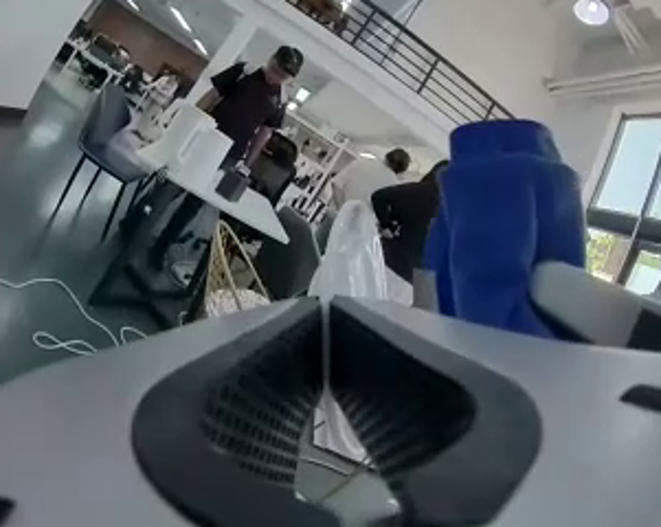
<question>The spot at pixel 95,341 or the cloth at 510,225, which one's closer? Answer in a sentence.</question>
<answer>The cloth at 510,225 is closest.</answer>
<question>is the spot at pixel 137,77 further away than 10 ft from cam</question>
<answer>yes</answer>
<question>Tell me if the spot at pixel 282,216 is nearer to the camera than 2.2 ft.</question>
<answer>no</answer>
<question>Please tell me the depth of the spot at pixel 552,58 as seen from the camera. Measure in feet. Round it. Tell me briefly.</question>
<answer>About 15 ft from the camera.</answer>
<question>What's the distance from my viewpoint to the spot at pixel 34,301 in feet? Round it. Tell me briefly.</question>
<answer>Close to 4 ft.</answer>
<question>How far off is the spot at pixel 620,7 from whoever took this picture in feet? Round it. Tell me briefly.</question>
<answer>Roughly 9 ft from the viewpoint.</answer>
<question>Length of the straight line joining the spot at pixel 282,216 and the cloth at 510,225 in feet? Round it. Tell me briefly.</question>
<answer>About 5 ft.</answer>
